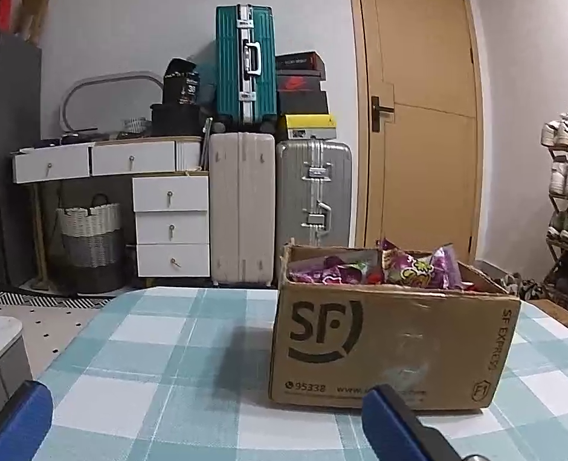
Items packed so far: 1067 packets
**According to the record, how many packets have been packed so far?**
1067 packets

**Seen from the camera, which is farther off, point 474,277 or point 378,98?**
Point 378,98 is more distant.

**Give the depth of the brown SF Express cardboard box at 390,346 relative to the camera. Report lengths in cm.**
25.2 centimeters or so.

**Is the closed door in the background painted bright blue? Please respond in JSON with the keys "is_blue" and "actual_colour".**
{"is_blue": false, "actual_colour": "light brown"}

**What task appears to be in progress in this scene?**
The gripper appears to be packing or unpacking purple snack packets at an open carton.

**I'm trying to tell which is farther from the camera, point 392,309 or point 140,187.**
Point 140,187, by depth.

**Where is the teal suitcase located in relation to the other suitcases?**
The teal suitcase is resting on top of the paler suitcases that stand against the wall.

